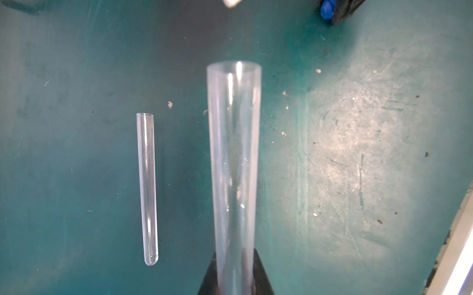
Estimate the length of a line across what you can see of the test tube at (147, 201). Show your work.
True size ≈ 15.5 cm
Edge pixels: (144, 113), (150, 265)
Size in pixels = sqrt((150 - 144)^2 + (265 - 113)^2) = 152 px
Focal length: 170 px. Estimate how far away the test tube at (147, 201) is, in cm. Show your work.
Depth = focal length * true size / size in pixels = 170 * 15.5 / 152 = 17.3 cm
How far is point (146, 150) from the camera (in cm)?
17.3
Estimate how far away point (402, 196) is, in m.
0.135
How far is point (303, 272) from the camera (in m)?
0.155
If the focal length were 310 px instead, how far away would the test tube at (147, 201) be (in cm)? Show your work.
Depth = focal length * true size / size in pixels = 310 * 15.5 / 152 = 31.6 cm
